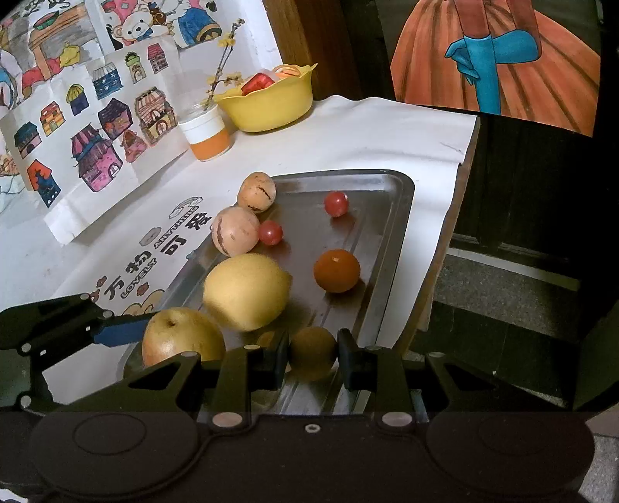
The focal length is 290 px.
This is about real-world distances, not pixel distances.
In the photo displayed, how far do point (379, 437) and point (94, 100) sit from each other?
1.802ft

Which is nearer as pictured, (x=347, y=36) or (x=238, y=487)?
(x=238, y=487)

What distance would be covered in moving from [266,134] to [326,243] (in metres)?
0.37

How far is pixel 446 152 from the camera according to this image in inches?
13.19

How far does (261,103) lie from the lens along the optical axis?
45.4cm

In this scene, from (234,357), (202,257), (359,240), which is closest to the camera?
(234,357)

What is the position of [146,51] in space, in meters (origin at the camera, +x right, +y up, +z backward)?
(-0.310, 0.401, -0.356)

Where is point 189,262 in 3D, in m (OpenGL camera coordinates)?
(-0.130, 0.005, -0.285)

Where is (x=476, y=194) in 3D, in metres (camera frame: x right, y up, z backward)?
(0.528, 0.234, -0.806)

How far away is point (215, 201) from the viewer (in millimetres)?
384

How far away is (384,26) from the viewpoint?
1.796ft

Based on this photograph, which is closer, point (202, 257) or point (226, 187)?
point (202, 257)

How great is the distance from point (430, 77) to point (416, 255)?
66.9cm

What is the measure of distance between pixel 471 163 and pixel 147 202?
1.743 feet

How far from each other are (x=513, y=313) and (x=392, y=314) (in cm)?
83.8

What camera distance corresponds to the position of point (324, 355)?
4.77 inches

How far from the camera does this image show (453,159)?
0.31m

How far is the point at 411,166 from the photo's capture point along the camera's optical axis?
316 millimetres

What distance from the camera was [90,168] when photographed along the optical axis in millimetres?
358

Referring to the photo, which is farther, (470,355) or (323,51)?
(470,355)

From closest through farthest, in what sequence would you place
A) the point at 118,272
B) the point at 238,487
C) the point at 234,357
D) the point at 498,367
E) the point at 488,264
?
the point at 238,487, the point at 234,357, the point at 118,272, the point at 498,367, the point at 488,264

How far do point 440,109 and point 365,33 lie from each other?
0.30m

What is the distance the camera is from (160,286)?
28.9 centimetres
